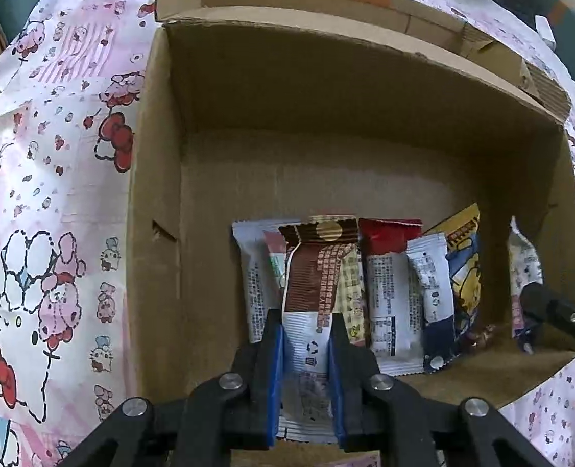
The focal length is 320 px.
The depth of the surface at 401,93 is 161 mm.
The estimated depth of the surface at 169,94 from the camera is 133 mm.
distance from the open cardboard box at pixel 157,200 to the surface at 401,93 is roughly 143 mm
In this image, the surface at 265,465 is behind the surface at 249,405 by roughly 25 mm.
